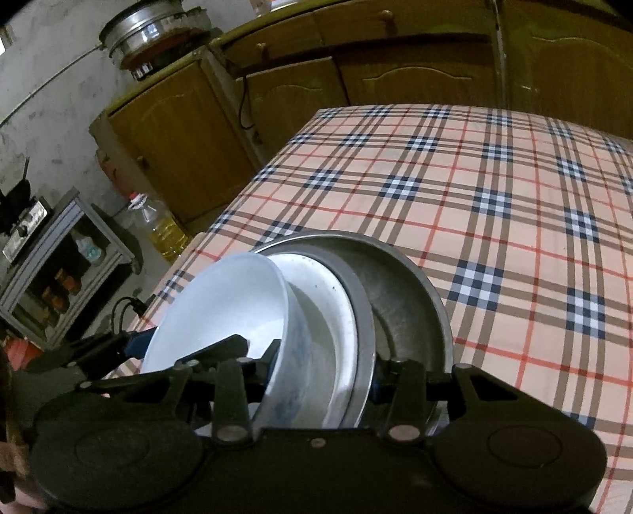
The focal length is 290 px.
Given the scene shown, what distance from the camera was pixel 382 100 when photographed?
2.000ft

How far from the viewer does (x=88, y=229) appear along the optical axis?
3.413ft

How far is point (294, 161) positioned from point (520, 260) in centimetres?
32.3

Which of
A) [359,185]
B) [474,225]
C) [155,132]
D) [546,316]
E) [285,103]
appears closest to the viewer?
[546,316]

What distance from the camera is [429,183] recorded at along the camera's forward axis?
0.295 meters

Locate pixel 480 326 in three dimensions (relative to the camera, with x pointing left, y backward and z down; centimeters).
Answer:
(-11.9, -19.1, 3.7)

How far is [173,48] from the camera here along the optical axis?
0.691 m

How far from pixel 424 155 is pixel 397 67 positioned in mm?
369

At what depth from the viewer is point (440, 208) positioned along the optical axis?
27.0 centimetres

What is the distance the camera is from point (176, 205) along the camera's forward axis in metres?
1.056

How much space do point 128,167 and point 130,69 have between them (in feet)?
1.420

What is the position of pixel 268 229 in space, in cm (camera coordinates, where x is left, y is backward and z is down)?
(5.5, -32.5, -5.4)

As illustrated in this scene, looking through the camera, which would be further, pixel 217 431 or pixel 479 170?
pixel 479 170

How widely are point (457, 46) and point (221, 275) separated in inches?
24.23

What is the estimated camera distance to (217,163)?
968 millimetres

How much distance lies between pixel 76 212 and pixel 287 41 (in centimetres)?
106.5

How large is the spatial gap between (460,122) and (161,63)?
0.943 metres

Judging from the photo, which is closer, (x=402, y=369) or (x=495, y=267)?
(x=402, y=369)

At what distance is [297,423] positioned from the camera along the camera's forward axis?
0.347 feet

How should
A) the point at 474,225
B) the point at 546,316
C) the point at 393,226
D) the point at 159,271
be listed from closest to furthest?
the point at 546,316 < the point at 474,225 < the point at 393,226 < the point at 159,271

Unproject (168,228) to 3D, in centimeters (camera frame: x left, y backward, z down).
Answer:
(59.7, -106.3, -19.5)

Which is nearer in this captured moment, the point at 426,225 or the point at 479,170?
the point at 426,225

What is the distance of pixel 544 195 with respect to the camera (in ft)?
0.765
